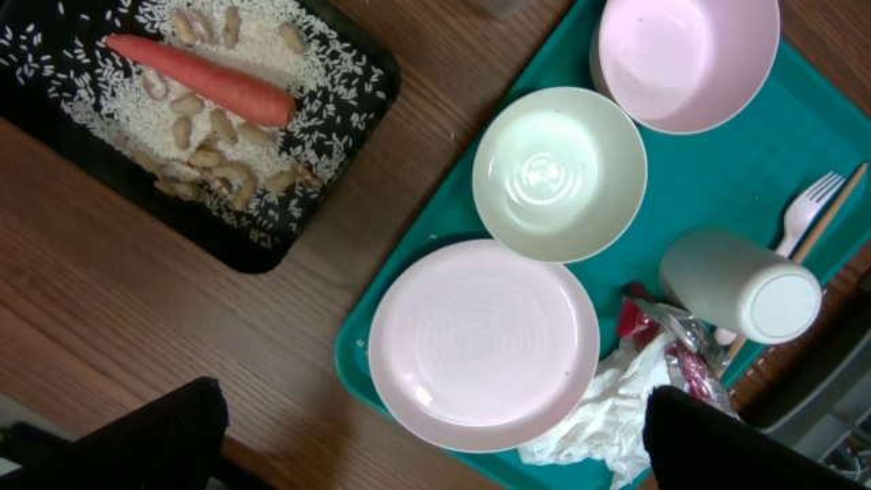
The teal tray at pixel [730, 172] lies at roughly 35.1 cm from the camera.
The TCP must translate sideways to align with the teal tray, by 23.5 cm right.
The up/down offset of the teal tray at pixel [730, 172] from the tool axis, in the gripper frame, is 2.9 cm down.
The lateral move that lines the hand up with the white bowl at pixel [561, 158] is 9.4 cm right.
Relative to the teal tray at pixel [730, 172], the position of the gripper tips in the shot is lower.
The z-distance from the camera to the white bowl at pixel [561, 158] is 33.4 cm.
